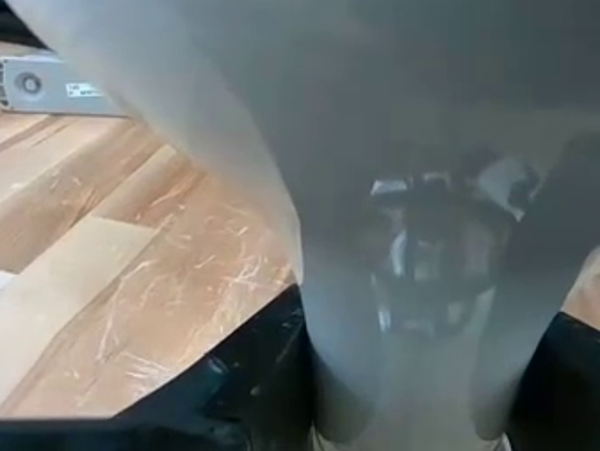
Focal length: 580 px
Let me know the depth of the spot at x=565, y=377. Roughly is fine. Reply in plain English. Its depth is about 71 mm.
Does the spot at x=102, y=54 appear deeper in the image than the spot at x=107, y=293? no
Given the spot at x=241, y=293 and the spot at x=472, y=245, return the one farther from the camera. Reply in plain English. The spot at x=241, y=293 is further.
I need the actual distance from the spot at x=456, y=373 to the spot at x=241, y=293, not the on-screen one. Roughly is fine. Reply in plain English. It comes to 203 mm.
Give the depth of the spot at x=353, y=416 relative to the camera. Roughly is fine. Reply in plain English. It's 81 mm away.
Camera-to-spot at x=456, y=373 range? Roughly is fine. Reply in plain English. Depth: 72 mm.
